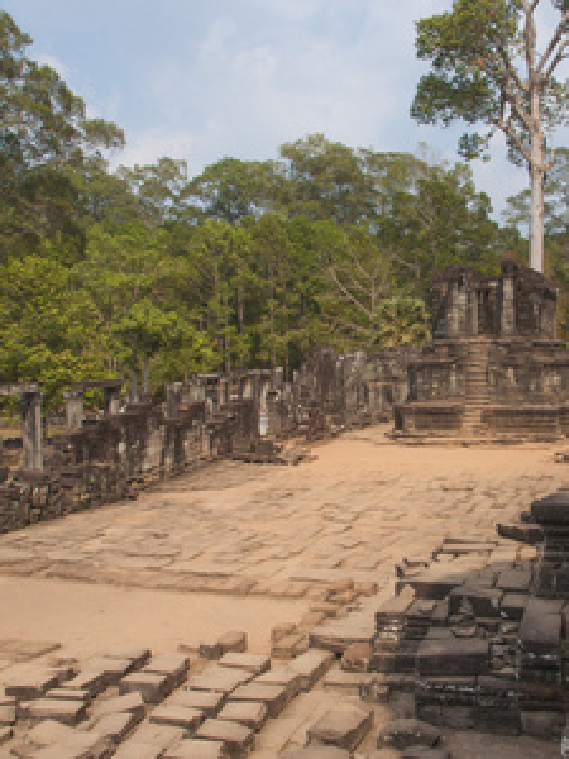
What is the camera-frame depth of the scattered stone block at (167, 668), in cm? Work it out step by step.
Edges: (149, 658), (186, 676)
Real size across the view ≈ 29.2 cm
Apparent size = sqrt((186 - 149)^2 + (676 - 658)^2) = 41 px
Focal length ≈ 800 px
Distance = focal length * real size / apparent size = 800 * 29.2 / 41 = 569.8 cm
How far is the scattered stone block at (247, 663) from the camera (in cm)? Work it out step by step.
Edges: (220, 658), (270, 666)
Real size across the view ≈ 35.9 cm
Apparent size = sqrt((270 - 220)^2 + (666 - 658)^2) = 51 px
Distance = focal length * real size / apparent size = 800 * 35.9 / 51 = 563.1 cm
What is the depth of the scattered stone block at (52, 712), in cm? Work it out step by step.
Edges: (25, 707), (85, 714)
Real size across the view ≈ 38.4 cm
Apparent size = sqrt((85 - 25)^2 + (714 - 707)^2) = 60 px
Distance = focal length * real size / apparent size = 800 * 38.4 / 60 = 512.0 cm
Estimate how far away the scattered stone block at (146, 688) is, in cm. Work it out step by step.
Edges: (118, 682), (170, 692)
Real size across the view ≈ 35.1 cm
Apparent size = sqrt((170 - 118)^2 + (692 - 682)^2) = 53 px
Distance = focal length * real size / apparent size = 800 * 35.1 / 53 = 529.8 cm
